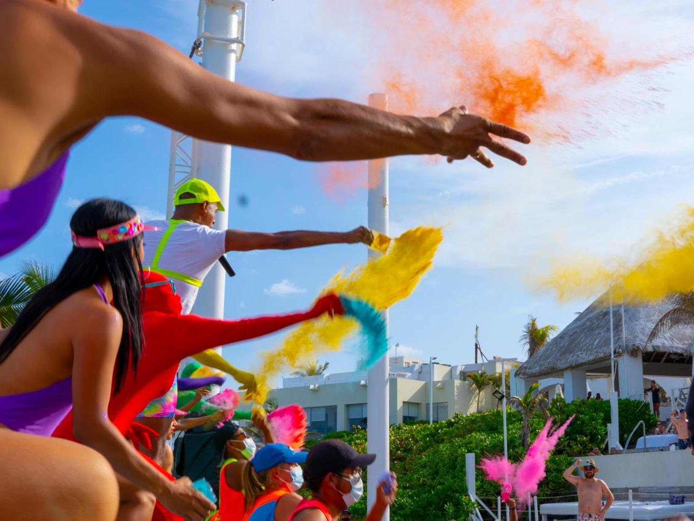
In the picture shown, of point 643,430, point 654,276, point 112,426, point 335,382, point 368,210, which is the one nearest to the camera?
point 112,426

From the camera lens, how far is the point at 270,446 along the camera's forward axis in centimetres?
590

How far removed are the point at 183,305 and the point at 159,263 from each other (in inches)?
10.3

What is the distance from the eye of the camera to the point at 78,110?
1459mm

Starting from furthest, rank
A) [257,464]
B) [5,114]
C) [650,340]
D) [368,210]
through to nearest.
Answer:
[650,340]
[368,210]
[257,464]
[5,114]

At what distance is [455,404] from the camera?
5106cm

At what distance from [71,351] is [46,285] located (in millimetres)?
413

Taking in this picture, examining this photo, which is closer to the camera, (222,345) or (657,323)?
(222,345)

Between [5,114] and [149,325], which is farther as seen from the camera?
[149,325]

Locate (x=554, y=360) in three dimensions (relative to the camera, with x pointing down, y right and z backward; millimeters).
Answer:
(4480, 9255, -37398)

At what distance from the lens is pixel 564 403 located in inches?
1159

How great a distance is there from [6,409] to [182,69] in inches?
64.2

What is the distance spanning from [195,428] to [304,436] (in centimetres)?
115

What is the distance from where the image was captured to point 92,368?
2.62m

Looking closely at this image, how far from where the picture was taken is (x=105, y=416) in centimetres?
262

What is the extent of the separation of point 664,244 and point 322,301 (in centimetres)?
576

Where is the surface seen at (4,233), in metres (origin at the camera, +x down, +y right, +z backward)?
(-0.04, -0.56, -1.42)

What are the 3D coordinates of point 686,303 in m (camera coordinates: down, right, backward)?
(1.38, 10.89, -26.68)

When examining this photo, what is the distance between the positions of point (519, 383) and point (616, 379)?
708 centimetres

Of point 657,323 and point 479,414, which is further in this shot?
point 479,414

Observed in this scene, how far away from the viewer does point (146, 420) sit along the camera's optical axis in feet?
14.5

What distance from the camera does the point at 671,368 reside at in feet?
119

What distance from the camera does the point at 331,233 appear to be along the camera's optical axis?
432 cm
